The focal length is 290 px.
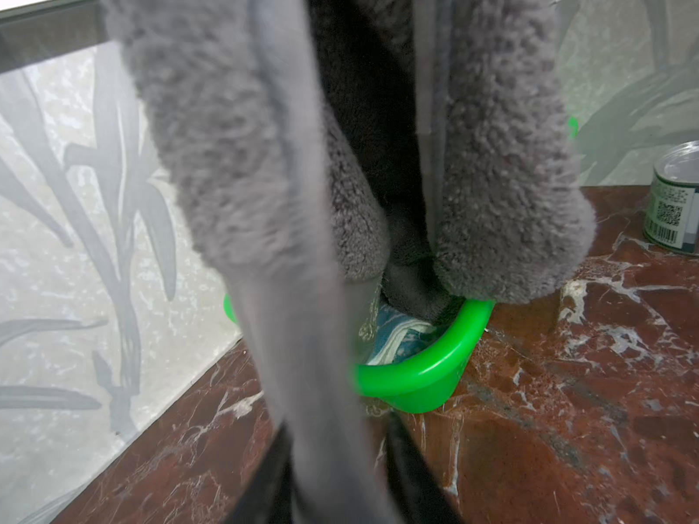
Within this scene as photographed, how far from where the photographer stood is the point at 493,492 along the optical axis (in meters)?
0.187

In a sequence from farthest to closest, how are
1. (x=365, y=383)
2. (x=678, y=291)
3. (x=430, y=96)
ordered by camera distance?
(x=678, y=291), (x=365, y=383), (x=430, y=96)

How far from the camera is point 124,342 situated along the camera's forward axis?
0.356 metres

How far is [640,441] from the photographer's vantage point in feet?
0.590

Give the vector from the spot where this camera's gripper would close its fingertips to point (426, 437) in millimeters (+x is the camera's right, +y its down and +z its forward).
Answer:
(61, 74, 130)

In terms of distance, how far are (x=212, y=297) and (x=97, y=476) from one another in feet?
0.715

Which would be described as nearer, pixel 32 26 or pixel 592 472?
pixel 592 472

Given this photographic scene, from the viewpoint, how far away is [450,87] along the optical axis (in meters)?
0.072

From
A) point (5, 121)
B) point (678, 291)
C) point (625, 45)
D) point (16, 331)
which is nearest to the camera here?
point (678, 291)

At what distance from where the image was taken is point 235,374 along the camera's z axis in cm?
35.9

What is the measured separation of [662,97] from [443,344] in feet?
1.372

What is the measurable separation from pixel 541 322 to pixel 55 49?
520mm

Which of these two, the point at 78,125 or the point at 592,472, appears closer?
the point at 592,472

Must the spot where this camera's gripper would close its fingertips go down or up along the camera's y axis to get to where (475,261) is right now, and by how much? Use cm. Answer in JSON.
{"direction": "up", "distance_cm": 5.1}

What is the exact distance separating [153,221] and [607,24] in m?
0.578

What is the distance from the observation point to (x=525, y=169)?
78 mm

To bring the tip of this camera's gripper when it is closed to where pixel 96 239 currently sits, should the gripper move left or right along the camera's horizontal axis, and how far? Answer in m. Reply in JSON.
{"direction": "left", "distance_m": 0.283}

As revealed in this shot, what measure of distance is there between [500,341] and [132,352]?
0.419m

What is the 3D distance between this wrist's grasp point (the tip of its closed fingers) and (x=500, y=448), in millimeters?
166

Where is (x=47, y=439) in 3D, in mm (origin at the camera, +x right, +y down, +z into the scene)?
(-335, 184, 319)

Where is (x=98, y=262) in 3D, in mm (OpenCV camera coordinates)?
(-287, 1, 330)

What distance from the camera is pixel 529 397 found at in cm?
22.0

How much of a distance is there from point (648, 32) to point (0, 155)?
0.672m

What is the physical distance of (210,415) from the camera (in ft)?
1.062

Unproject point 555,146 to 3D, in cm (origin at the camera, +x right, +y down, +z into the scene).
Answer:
(5.2, -2.7, 7.5)

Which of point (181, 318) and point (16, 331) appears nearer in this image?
point (16, 331)

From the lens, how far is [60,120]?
294mm
